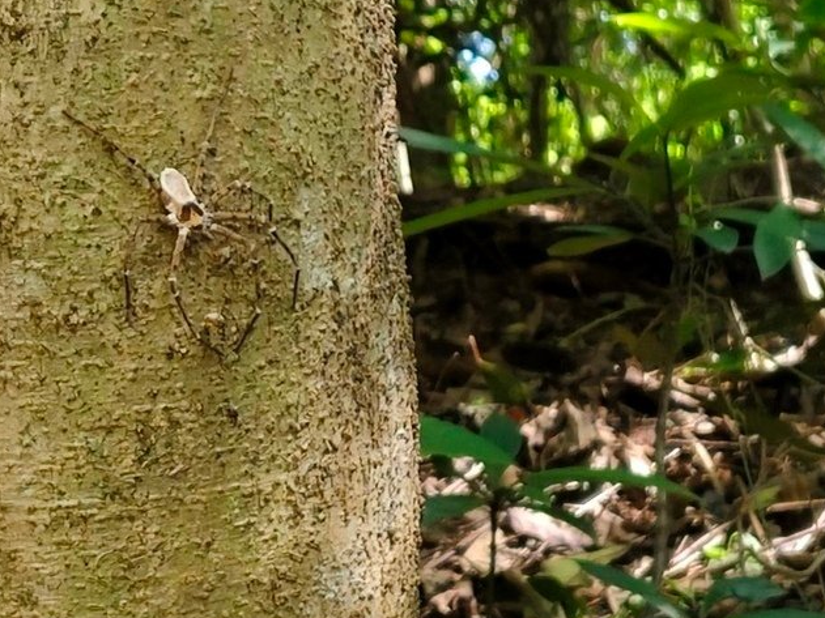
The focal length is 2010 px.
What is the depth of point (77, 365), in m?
0.69
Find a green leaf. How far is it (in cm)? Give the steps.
Pixel: (487, 208)
Edges: (402, 227), (589, 187)
Size in the image = √((589 − 402)² + (227 − 187)²) = 191 px
Actual size ≈ 12.2 cm
Depth = focal length × actual size / size in the image = 2010 × 12.2 / 191 = 128.4 cm
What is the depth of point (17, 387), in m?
0.69
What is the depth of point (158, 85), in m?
0.70
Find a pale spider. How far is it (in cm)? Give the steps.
Pixel: (202, 226)
Edges: (68, 111), (255, 325)
Size in the image = √((255 − 68)² + (325 − 111)²) = 284 px
Actual size ≈ 9.9 cm
Depth = focal length × actual size / size in the image = 2010 × 9.9 / 284 = 70.1 cm
